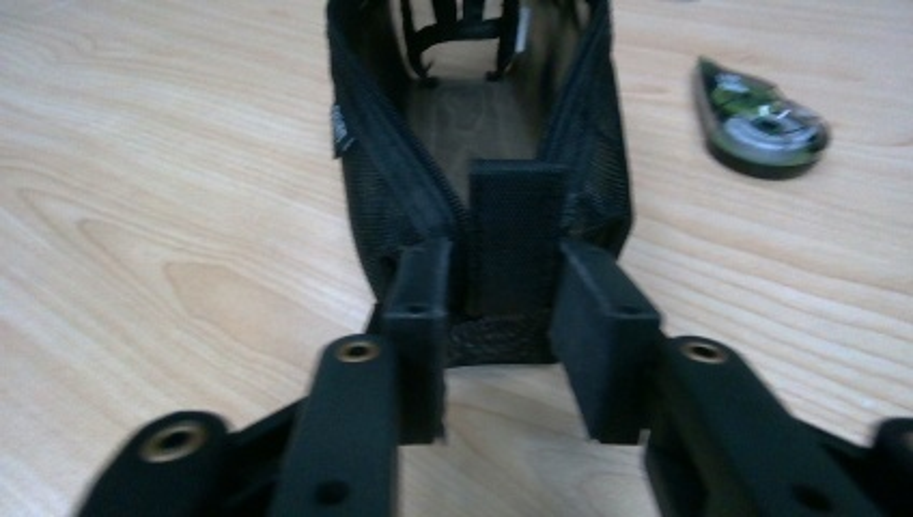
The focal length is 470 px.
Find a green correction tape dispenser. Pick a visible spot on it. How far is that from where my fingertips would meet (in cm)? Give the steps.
Where the fingertips would meet: pixel (492, 294), depth ≈ 11.2 cm
Green correction tape dispenser: pixel (765, 134), depth ≈ 20.9 cm
Ahead = object depth - fingertip depth = 20.9 - 11.2 = 9.7 cm
Right of the fingertips ≈ 13.1 cm
Down from the fingertips ≈ -6.5 cm
Total distance = sqrt(ahead^2 + right^2 + down^2) = sqrt(9.7^2 + 13.1^2 + (-6.5)^2) = 17.5 cm
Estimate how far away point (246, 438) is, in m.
0.063
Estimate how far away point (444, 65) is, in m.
0.276
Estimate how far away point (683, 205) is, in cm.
20.1
